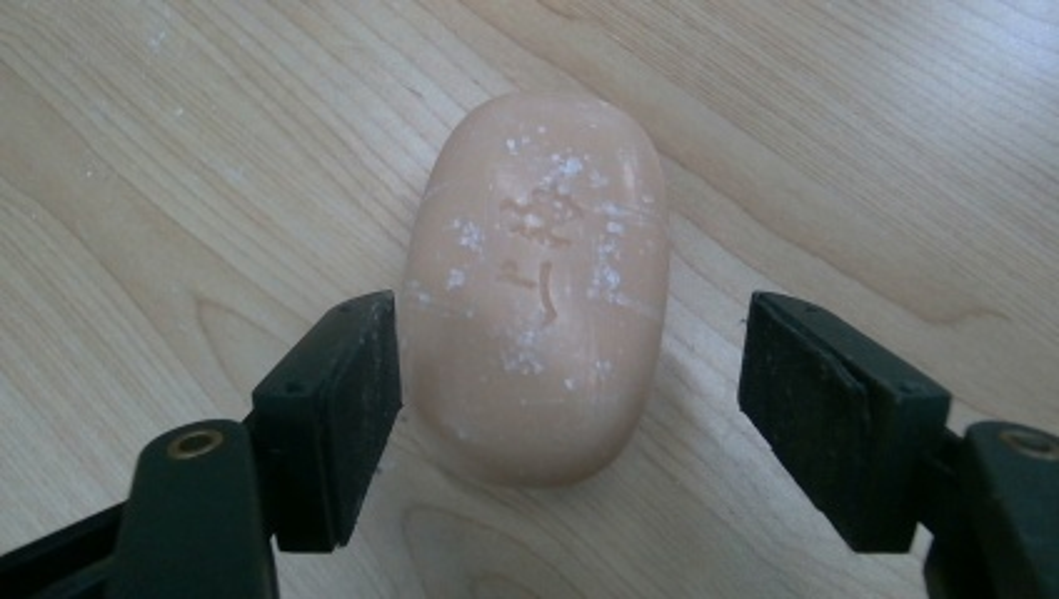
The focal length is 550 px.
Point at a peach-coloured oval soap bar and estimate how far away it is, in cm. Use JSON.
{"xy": [530, 305], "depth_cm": 10.8}
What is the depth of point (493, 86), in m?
0.153
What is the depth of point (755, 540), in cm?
12.2
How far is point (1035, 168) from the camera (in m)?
0.142
